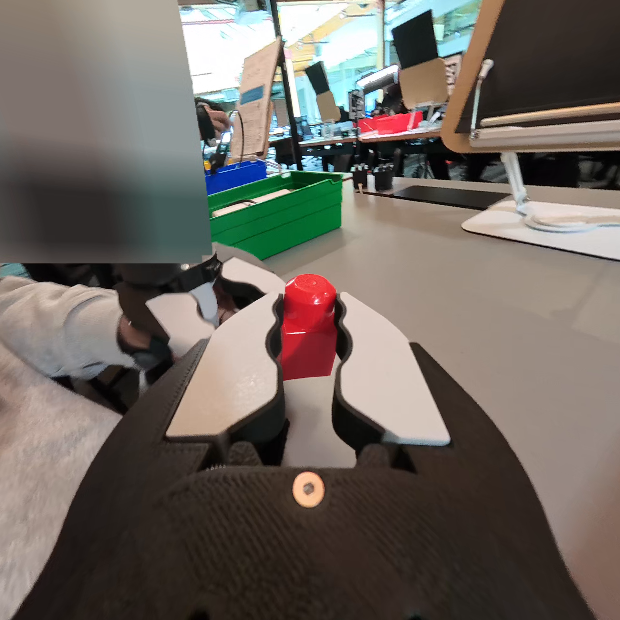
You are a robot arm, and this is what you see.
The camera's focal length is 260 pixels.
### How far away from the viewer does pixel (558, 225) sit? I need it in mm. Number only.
379

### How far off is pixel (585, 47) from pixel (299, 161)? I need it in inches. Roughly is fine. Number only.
62

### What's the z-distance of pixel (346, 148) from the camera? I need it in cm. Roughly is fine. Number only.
243

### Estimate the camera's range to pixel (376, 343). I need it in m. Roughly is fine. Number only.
0.09

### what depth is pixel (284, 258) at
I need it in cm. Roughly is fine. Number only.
49

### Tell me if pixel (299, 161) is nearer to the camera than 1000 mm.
nope

